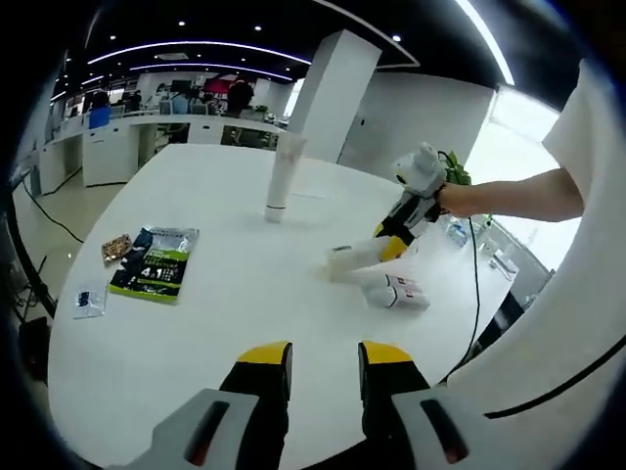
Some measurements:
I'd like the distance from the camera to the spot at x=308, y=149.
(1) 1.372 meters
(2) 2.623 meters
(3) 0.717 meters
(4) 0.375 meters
(2) 2.623 meters
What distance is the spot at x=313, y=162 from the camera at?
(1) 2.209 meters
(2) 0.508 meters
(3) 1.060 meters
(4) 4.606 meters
(3) 1.060 meters
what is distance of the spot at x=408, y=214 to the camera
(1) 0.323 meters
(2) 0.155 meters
(1) 0.323 meters
